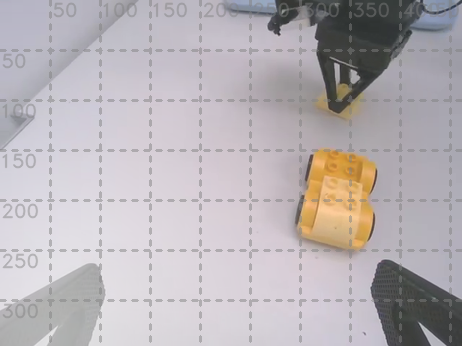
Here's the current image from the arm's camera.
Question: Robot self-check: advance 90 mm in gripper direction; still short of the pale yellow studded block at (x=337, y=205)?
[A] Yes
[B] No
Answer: [A] Yes

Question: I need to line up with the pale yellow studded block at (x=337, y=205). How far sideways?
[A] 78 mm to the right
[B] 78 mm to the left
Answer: [A] 78 mm to the right

